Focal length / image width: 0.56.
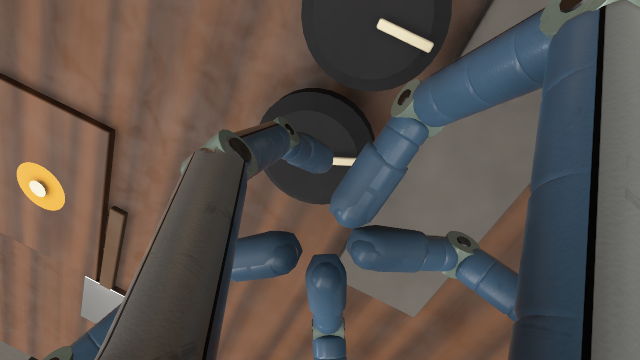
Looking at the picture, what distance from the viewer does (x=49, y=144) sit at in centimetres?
36.9

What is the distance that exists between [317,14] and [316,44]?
0.02 m

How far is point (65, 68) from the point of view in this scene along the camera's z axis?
1.098 feet

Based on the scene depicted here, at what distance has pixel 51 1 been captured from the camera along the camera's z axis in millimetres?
307

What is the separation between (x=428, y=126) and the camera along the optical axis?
10.3cm

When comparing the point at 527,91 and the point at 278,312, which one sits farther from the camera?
the point at 278,312

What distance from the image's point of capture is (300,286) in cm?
38.9

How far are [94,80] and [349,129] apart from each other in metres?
0.25

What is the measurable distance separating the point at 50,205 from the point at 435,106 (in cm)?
46.2

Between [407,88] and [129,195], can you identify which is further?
[129,195]

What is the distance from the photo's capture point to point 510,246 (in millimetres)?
309

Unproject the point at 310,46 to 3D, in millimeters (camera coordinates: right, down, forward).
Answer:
(-6, -85, 234)

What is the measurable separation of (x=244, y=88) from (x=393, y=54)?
0.443 ft

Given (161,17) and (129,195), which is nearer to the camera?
(161,17)

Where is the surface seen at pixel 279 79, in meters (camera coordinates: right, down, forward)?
(-0.032, -0.080, 0.291)

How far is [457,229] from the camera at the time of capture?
29.1 cm

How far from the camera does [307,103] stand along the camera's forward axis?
0.815 ft

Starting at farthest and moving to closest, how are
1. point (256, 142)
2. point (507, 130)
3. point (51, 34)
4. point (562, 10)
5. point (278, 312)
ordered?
point (278, 312), point (51, 34), point (507, 130), point (256, 142), point (562, 10)

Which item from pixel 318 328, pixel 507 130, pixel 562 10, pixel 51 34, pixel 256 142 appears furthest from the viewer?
pixel 51 34

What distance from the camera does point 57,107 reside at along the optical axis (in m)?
0.35

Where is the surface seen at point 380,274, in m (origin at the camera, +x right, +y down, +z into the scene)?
(0.055, 0.085, 0.330)

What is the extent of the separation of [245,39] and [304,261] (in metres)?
0.21

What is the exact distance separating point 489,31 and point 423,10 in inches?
1.99
